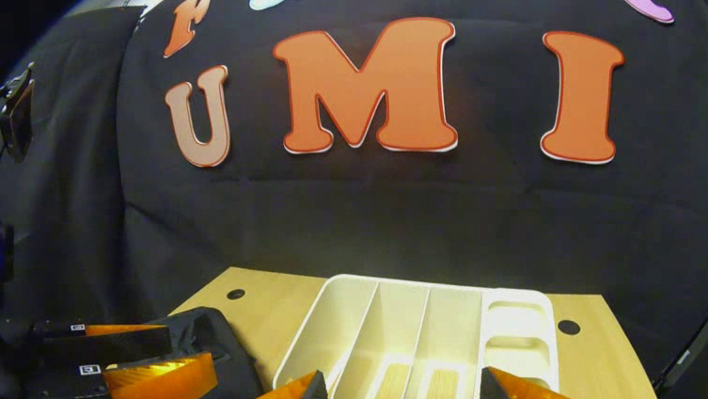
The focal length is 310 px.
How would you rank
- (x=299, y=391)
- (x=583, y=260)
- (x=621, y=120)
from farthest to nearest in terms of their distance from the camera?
(x=583, y=260) > (x=621, y=120) > (x=299, y=391)

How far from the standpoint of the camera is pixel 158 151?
0.855 m

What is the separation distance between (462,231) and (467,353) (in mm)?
279

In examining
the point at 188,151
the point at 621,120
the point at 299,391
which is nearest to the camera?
the point at 299,391

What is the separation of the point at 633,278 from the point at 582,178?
318 millimetres

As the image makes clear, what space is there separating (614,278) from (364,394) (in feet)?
1.990

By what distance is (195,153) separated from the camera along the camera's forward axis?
0.787 meters

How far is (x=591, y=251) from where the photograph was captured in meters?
0.477

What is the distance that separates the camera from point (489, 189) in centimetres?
52.7

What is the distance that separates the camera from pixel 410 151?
55.9 centimetres

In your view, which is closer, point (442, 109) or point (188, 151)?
point (442, 109)

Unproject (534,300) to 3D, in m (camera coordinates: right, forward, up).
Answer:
(0.231, 0.315, -0.139)

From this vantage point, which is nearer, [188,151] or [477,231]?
[477,231]

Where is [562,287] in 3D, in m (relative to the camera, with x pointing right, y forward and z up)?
(0.465, 0.528, -0.204)

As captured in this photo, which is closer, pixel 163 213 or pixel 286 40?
pixel 286 40

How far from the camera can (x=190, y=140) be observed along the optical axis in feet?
2.554

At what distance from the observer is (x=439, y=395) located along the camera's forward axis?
354 mm

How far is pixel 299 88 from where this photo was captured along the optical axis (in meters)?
0.595

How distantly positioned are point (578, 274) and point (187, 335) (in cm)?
84.4

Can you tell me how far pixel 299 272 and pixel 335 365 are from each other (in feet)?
1.260

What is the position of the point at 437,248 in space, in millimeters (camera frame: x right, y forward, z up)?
(177, 614, -117)

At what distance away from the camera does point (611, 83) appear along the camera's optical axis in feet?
1.171

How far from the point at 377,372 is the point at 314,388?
39.0 cm
